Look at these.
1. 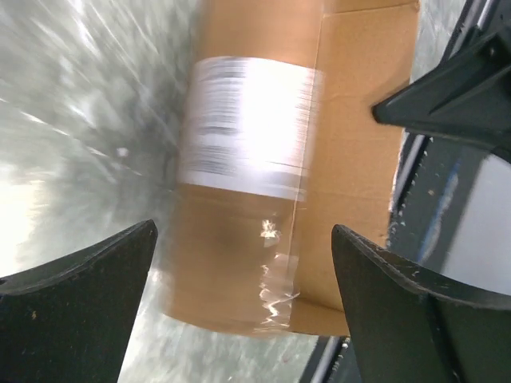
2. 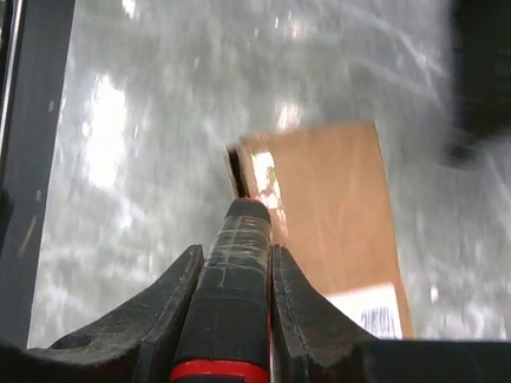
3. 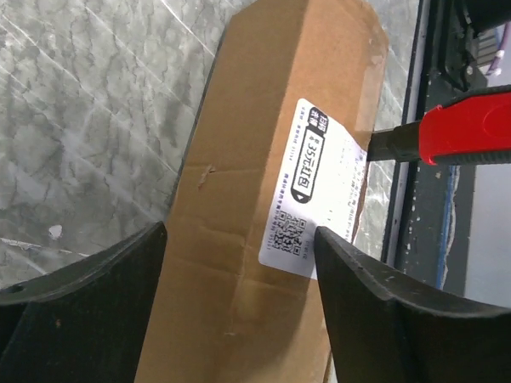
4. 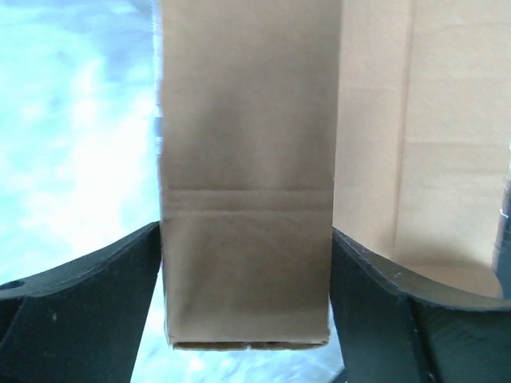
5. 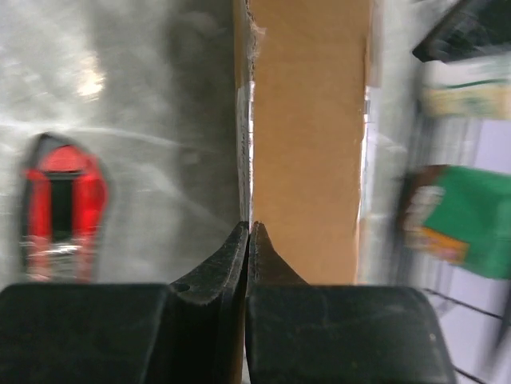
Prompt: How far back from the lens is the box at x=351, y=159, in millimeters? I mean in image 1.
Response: It's roughly 214mm from the lens.

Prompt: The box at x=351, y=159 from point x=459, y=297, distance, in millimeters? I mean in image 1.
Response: Somewhere around 156mm.

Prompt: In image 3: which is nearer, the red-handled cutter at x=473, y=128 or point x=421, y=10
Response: Should be the red-handled cutter at x=473, y=128.

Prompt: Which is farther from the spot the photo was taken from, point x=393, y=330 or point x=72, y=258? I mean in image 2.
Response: Point x=72, y=258 lies farther out.

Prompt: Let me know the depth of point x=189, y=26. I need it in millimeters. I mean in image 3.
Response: Depth: 206mm.

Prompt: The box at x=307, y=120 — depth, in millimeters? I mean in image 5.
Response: About 201mm.

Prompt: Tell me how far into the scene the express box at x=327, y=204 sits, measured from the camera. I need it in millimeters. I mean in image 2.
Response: Its depth is about 222mm.

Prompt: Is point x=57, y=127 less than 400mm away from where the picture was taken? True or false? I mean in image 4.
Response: true

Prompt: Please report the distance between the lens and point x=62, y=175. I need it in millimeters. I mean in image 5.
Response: About 153mm from the camera.

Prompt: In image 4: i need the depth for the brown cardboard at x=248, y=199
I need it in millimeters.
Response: Depth: 118mm.

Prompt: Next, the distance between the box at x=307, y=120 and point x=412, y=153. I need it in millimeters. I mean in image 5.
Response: ~296mm

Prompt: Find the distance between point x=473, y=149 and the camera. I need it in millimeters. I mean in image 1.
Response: 419mm.

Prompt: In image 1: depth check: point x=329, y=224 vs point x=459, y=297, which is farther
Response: That's point x=329, y=224.

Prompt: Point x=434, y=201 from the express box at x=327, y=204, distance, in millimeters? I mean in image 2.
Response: About 124mm apart.

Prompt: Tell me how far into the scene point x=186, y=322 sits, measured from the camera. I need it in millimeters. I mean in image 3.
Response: The depth is 142mm.

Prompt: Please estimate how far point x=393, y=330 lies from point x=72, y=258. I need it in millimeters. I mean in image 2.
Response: roughly 191mm

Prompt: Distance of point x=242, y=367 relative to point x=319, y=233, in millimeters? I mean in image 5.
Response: My estimate is 143mm.

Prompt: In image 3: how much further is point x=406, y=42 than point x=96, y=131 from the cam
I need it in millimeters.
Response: 167mm more distance.

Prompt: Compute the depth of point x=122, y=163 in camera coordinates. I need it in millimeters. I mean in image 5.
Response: 184mm.

